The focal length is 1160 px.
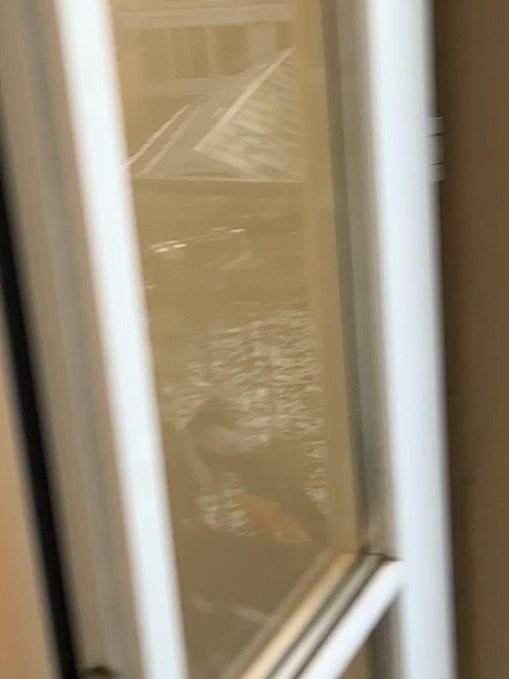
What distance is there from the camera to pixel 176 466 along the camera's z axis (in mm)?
1635

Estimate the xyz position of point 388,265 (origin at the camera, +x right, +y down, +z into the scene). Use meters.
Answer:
(0.12, -0.07, 1.06)

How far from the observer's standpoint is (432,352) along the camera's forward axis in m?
1.17

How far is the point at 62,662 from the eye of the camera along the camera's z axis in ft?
2.58

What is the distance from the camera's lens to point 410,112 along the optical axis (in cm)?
104

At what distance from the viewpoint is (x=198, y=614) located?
65.5 inches

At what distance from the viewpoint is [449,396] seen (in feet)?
4.05

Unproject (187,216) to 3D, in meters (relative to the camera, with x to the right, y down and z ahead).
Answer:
(-0.08, -0.16, 1.45)

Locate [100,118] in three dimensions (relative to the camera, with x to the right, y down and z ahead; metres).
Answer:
(-0.09, -0.12, 0.64)

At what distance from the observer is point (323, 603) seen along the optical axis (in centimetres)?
108

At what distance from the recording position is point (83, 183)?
0.65m

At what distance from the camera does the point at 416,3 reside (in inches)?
40.0

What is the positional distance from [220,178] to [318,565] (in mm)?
494
